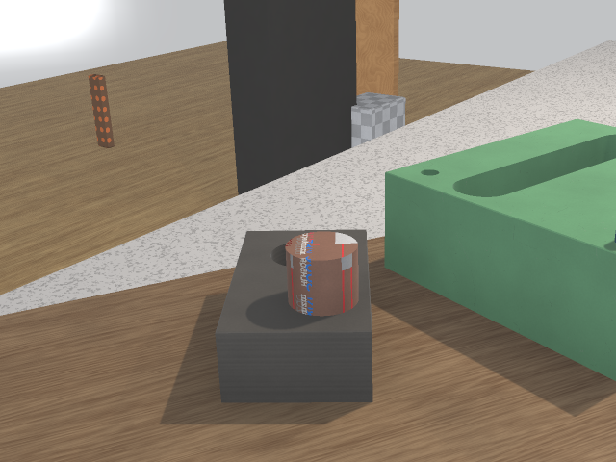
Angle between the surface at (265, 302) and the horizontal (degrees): 0
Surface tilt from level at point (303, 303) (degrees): 90
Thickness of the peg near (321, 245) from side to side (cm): 3
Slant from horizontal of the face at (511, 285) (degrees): 90
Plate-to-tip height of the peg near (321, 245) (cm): 3
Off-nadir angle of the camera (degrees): 68
